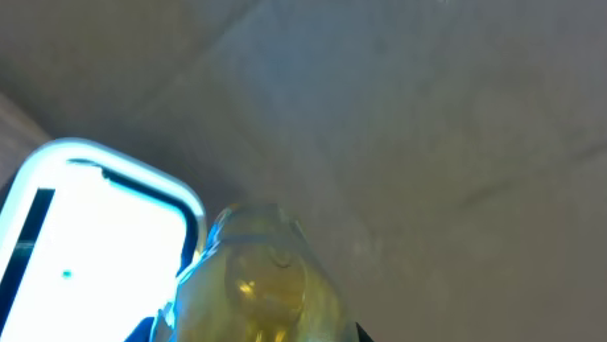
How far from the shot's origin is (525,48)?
0.591 feet

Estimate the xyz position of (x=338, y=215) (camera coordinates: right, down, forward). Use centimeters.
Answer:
(1.9, 2.6, 24.8)

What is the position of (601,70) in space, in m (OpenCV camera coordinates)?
(0.116, -0.039, 0.179)

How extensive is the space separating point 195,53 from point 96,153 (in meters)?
0.076

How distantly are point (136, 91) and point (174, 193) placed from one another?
0.249 feet

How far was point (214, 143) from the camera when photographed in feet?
0.782

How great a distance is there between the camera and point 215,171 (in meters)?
0.249

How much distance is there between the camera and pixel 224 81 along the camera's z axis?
0.711 ft

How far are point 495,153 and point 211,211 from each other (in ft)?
0.532

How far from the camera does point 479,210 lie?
226 millimetres

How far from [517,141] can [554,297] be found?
10.4 centimetres

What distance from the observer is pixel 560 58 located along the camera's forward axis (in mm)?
180

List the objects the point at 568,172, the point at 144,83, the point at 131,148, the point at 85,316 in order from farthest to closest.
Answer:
the point at 131,148 > the point at 144,83 > the point at 568,172 > the point at 85,316

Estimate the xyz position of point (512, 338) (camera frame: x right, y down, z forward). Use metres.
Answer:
(0.128, 0.103, 0.272)

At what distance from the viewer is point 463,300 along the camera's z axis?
26.2 centimetres

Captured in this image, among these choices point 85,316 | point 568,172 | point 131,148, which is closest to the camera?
point 85,316

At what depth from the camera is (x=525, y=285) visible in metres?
0.246

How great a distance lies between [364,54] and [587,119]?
96 mm

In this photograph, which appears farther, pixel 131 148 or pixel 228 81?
pixel 131 148

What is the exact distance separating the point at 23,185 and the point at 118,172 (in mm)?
37

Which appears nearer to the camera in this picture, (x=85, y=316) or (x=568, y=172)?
(x=85, y=316)

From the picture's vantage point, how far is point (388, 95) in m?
0.203

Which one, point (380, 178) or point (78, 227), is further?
point (380, 178)
